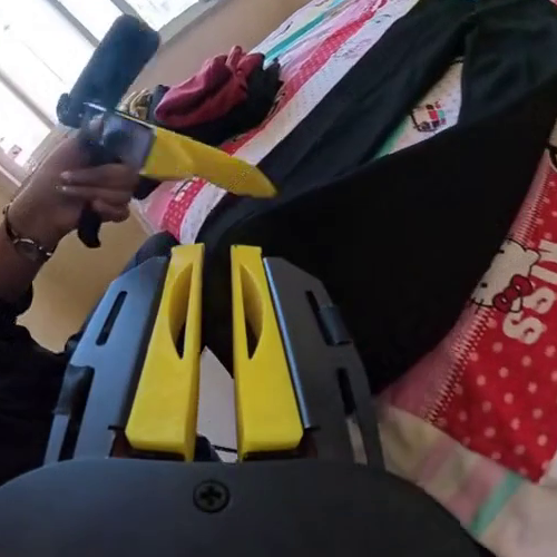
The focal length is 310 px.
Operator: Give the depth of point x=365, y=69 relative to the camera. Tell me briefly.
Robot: Close to 59.7 centimetres.
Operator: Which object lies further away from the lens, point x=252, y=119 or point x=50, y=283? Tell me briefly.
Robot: That would be point x=50, y=283.
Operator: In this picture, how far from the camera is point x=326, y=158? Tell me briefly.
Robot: 48.0 centimetres.
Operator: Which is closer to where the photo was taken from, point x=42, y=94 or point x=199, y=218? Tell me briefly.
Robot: Point x=199, y=218 is closer to the camera.
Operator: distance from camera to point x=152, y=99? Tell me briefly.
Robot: 79.5 centimetres, roughly.
